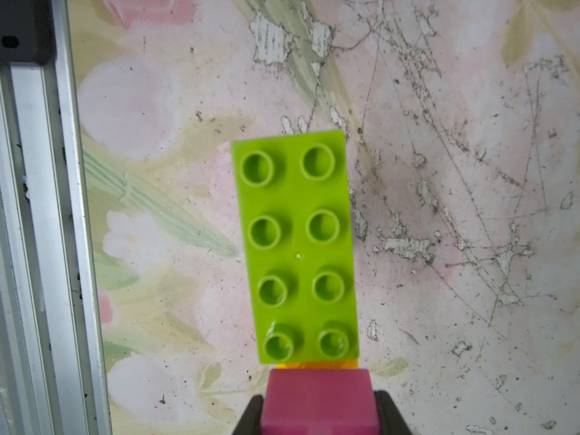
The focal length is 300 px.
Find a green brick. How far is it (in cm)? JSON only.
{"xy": [290, 171], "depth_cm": 8.3}
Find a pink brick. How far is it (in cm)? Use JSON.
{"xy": [320, 418], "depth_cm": 7.9}
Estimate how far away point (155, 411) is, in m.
0.24
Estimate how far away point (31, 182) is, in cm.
20.9
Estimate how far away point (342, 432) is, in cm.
7.9
